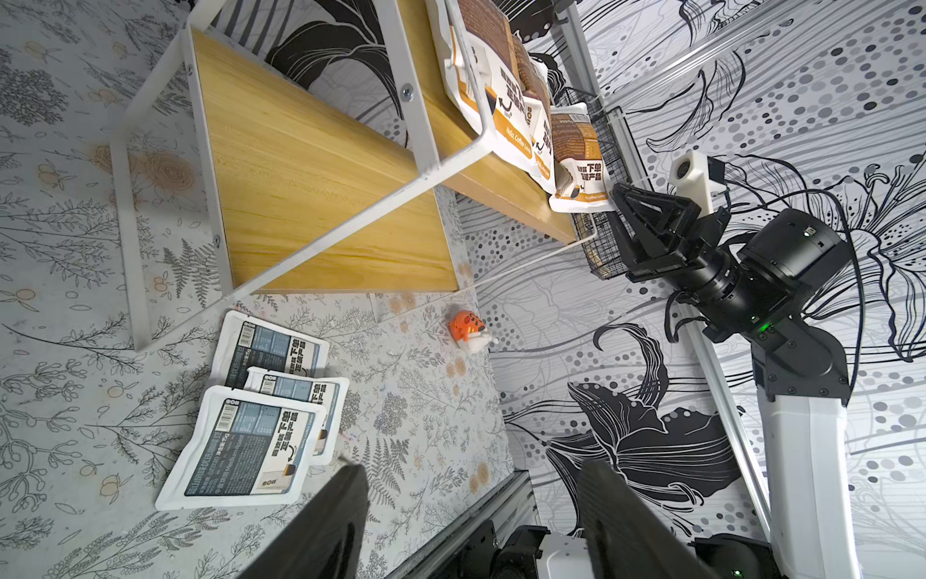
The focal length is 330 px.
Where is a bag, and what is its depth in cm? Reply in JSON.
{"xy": [583, 182], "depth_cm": 33.3}
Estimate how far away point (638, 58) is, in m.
0.700
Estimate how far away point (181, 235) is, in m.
0.347
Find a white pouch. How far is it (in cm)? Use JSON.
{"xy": [239, 465], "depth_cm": 31.6}
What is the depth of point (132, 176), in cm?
32.5
